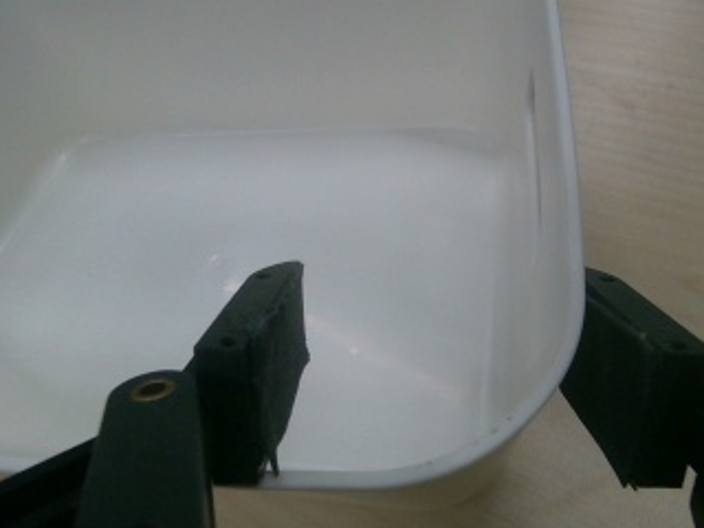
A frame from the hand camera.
depth from camera for the spot at pixel (x=18, y=436)
Report lengths in cm. Digits only.
18.5
distance camera the spot at pixel (x=190, y=293)
Report lengths in cm. Digits only.
21.0
Which one is farther, camera-wise: the spot at pixel (x=205, y=247) or the spot at pixel (x=58, y=166)?
spot at pixel (x=58, y=166)
i need the depth for the spot at pixel (x=150, y=423)
Report lengths in cm. Digits only.
6.1
Depth estimate for the spot at pixel (x=64, y=232), please. Report lengths in cm. Digits only.
23.9
What's the distance to the spot at pixel (x=612, y=25) from the camera position, in cm? Digits only.
26.4
Give me the direct distance from the spot at pixel (x=190, y=293) to the spot at pixel (x=205, y=247). Report lengths in cm. Digits only.
2.4
how far apart the spot at pixel (x=612, y=25) and the spot at pixel (x=150, y=423)
Report lengths in cm. Digits only.
31.1
